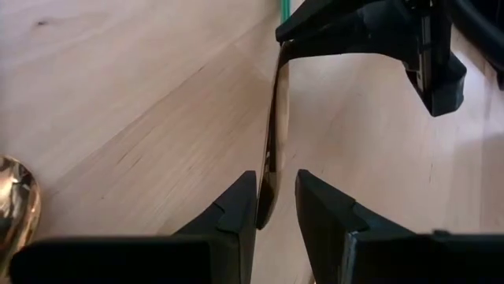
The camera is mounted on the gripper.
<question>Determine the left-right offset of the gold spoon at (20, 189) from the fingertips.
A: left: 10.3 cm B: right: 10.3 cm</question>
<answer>A: left: 10.3 cm</answer>
